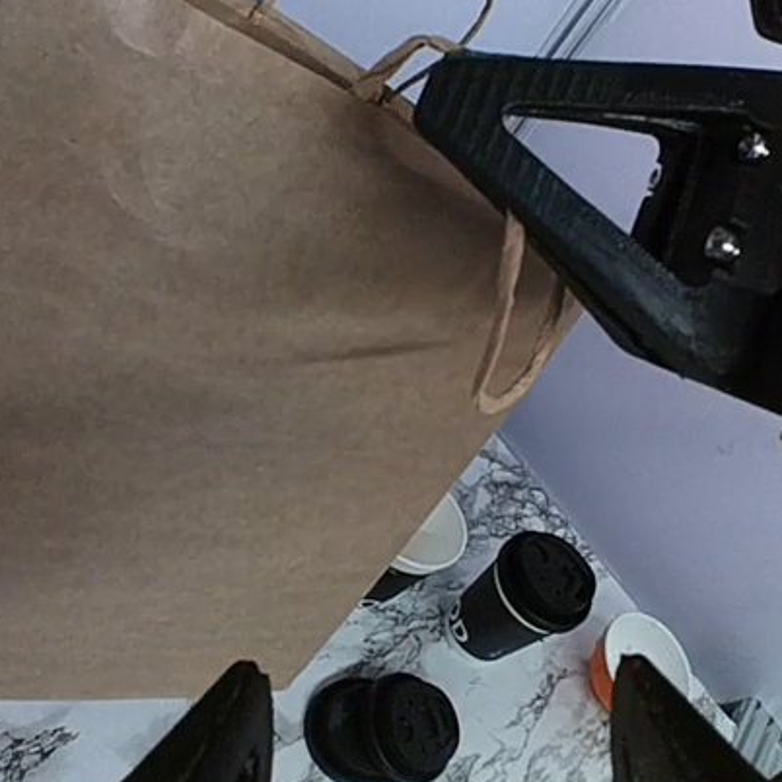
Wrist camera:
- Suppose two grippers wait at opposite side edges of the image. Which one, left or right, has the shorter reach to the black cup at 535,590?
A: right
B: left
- A: right
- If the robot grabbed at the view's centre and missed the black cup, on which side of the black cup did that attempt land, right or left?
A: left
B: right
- A: left
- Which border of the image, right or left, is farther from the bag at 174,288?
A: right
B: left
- A: right
